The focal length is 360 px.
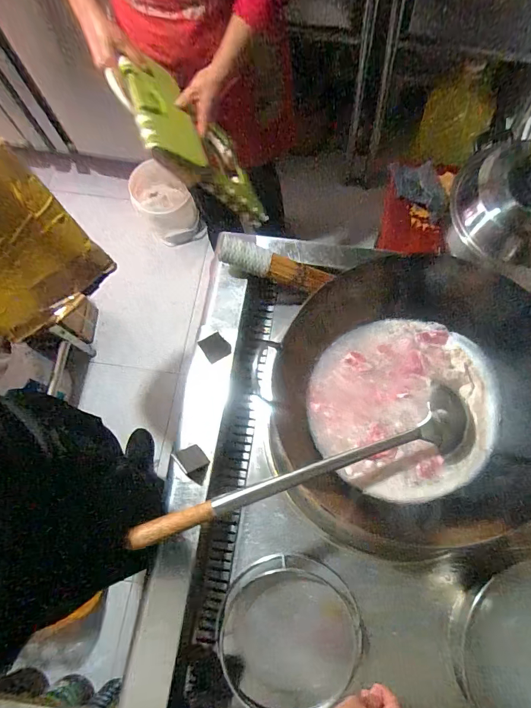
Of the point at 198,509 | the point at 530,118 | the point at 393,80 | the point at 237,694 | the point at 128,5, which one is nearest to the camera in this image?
the point at 198,509

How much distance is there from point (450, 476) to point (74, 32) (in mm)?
1722

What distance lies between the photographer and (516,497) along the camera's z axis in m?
0.436

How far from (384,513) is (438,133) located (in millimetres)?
1694

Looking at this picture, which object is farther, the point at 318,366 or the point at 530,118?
the point at 530,118

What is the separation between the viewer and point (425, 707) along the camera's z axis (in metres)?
0.466

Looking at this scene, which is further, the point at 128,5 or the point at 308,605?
the point at 128,5

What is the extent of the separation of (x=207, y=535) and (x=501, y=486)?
1.603ft

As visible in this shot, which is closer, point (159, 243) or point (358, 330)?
point (358, 330)

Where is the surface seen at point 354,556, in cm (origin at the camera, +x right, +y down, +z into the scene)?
(15.7, 36.2, 56.2)

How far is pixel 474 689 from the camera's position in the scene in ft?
1.517

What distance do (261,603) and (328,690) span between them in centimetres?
17.8

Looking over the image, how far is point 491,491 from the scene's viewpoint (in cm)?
46.0

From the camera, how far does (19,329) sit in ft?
1.837

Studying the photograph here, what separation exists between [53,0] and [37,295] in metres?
1.235

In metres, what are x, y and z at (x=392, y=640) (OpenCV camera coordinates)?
(0.215, 0.488, 0.510)

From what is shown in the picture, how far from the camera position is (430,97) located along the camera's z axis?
1.562 meters

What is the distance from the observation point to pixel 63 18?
1.370 metres

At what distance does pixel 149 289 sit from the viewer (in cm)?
178.7

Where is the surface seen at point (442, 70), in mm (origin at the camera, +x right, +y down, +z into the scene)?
(683, -1026, 1498)

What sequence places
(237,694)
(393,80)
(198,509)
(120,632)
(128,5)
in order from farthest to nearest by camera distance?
1. (393,80)
2. (120,632)
3. (128,5)
4. (237,694)
5. (198,509)

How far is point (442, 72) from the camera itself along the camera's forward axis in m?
1.500

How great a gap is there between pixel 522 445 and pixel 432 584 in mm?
280
